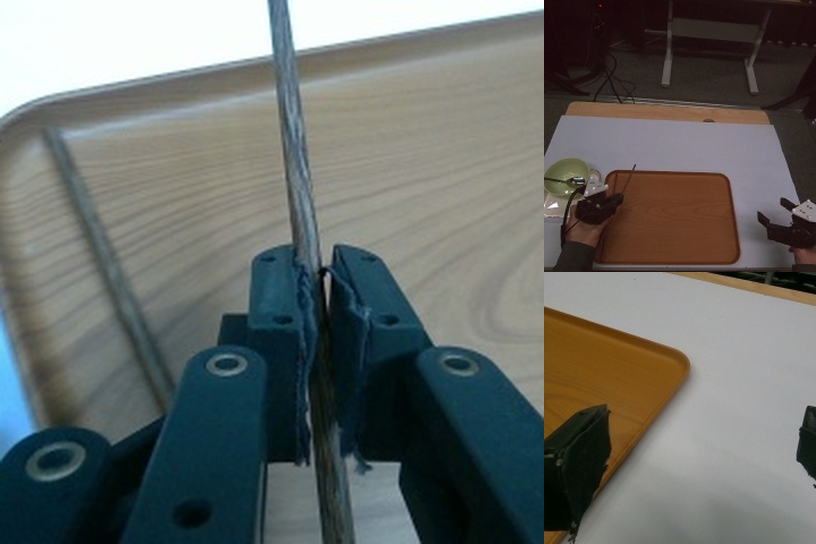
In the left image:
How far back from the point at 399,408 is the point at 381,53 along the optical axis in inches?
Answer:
5.3
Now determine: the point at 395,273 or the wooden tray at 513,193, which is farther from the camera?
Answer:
wooden tray at 513,193
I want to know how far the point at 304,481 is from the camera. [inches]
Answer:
4.8
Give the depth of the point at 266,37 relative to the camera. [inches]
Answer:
8.5
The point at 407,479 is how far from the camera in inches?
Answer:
3.1
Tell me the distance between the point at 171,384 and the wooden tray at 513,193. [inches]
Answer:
5.9
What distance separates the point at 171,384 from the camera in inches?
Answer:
5.1
